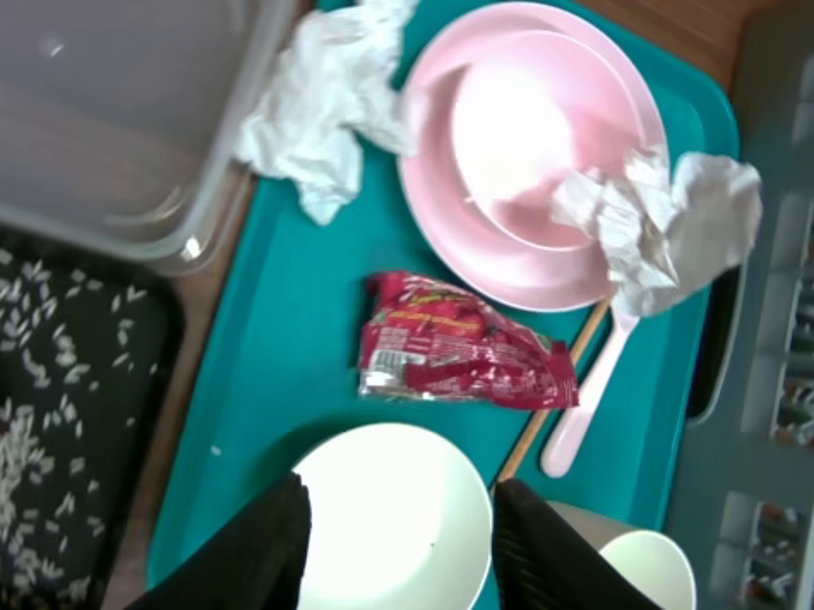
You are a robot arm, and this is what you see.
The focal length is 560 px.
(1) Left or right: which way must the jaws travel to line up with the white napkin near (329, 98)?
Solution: left
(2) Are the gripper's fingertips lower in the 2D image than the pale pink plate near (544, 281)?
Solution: yes
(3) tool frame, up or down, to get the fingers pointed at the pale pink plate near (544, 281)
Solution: down
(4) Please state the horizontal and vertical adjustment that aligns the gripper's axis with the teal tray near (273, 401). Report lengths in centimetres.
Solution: 7 cm to the left / 11 cm down
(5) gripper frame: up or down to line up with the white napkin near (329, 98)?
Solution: up
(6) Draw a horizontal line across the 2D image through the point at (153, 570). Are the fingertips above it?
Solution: yes
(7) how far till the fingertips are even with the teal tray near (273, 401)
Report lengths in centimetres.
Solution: 17 cm
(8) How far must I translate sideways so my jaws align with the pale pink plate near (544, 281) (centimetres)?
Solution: 9 cm to the right
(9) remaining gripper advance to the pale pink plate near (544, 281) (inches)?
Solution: 10 in
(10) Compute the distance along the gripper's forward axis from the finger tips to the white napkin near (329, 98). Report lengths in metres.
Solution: 0.23 m
